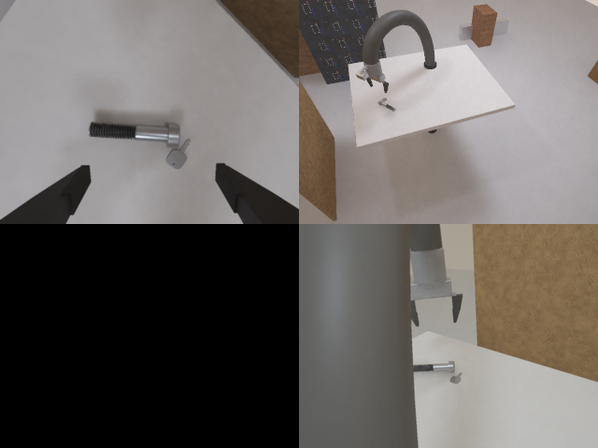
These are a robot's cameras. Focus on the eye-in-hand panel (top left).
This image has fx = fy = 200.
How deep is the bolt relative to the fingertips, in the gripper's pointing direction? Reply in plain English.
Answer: Approximately 11.0 centimetres.
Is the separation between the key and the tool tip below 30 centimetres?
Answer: Yes
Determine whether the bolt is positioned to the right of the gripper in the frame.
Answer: No
